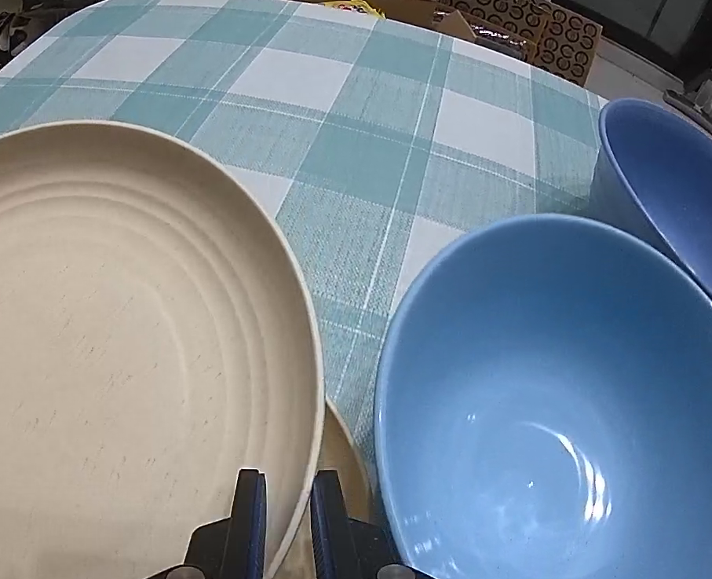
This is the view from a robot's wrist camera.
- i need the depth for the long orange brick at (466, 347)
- No long orange brick in view, so I can't say.
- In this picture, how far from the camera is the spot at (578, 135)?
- About 0.366 m from the camera.
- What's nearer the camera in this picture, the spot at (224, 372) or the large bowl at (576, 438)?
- The spot at (224, 372) sits closer.
